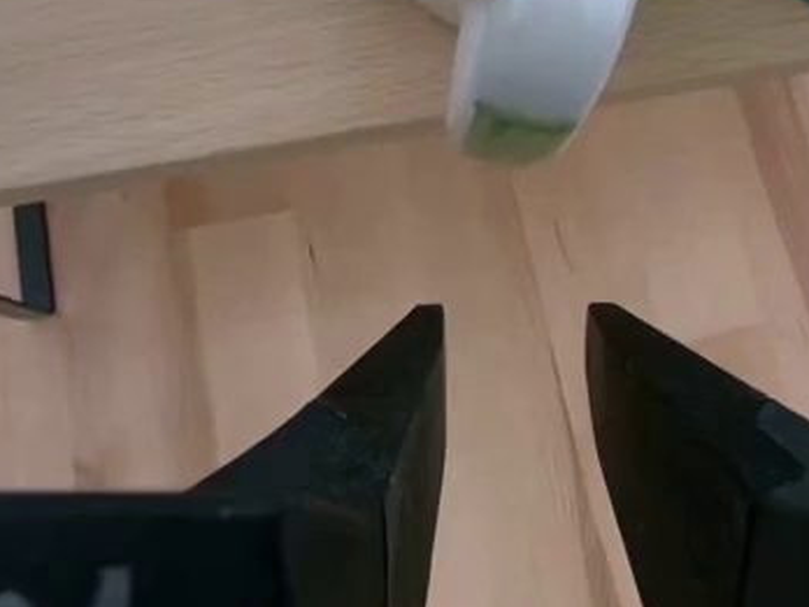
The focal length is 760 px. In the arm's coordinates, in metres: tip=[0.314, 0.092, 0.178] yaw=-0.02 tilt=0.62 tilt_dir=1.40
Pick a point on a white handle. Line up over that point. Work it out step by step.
White handle: pixel (538, 38)
Going straight down, the gripper lands at: (427, 376)
Gap right in the image ~ -0.005 m (measured parallel to the ground, though from here the point appears right of the landing spot)
Gap up in the image ~ 0.029 m
Image right, in the arm's axes = (cos(yaw), sin(yaw)) = (cos(-0.02), sin(-0.02)) = (1.000, -0.020)
Image up, in the arm's axes = (-sin(yaw), cos(yaw)) = (0.020, 1.000)
Move = gap right * image right + gap up * image up = -0.005 * (1.000, -0.020) + 0.029 * (0.020, 1.000) = (-0.004, 0.029) m
Goal = tip + move = (0.314, 0.092) + (-0.004, 0.029) = (0.310, 0.121) m
Length of the move = sqrt((-0.004)**2 + 0.029**2) = 0.029 m
Lined up already (within 0.02 m)? 0.029 >= 0.02, so no
